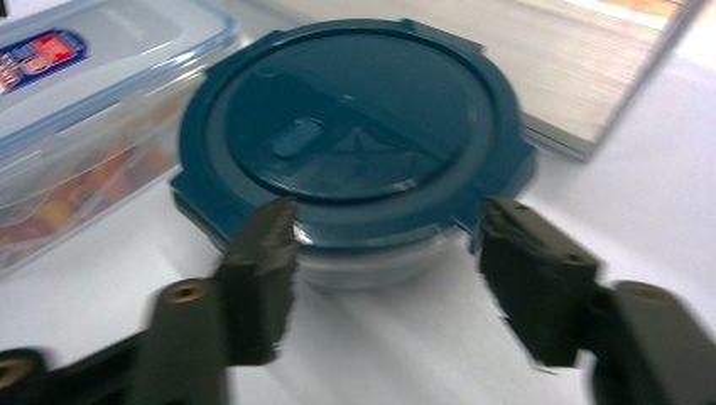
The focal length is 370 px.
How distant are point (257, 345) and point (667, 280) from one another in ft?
0.66

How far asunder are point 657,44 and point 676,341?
31.4cm

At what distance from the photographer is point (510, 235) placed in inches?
3.19

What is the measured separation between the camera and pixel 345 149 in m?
0.15

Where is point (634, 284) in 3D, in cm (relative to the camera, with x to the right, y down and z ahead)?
(5.1, 1.5, 6.7)

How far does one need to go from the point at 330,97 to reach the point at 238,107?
4.4 centimetres

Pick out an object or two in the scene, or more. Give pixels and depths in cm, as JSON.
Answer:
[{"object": "dark teal lid", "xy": [355, 159], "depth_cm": 14.9}]

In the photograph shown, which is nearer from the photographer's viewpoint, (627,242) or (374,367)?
(374,367)

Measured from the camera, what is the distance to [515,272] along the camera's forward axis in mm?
79

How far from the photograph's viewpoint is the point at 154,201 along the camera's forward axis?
0.22 meters

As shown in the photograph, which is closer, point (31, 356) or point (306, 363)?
point (31, 356)

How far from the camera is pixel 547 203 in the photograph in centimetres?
20.9

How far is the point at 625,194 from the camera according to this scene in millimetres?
210

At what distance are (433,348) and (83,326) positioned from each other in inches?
6.67

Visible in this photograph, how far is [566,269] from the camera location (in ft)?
0.22

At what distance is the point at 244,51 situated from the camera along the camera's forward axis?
19.5 cm

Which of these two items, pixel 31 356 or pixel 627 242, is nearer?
pixel 31 356

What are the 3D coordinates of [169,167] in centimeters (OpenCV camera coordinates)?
(-11.8, -2.2, 23.1)
